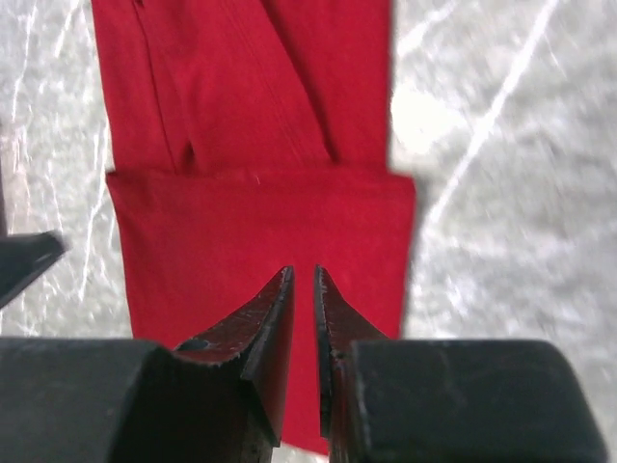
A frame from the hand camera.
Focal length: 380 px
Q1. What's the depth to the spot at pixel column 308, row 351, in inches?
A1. Around 11.1 inches.

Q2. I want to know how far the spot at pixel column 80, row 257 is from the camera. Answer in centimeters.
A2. Around 39.3 centimeters.

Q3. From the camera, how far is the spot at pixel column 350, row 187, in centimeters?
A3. Around 24.2 centimeters.

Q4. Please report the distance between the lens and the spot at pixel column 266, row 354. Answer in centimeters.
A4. Around 8.4 centimeters.

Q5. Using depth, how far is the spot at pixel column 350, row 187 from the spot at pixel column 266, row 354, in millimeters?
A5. Around 170 millimeters.

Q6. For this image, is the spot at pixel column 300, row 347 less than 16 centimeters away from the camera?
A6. No.

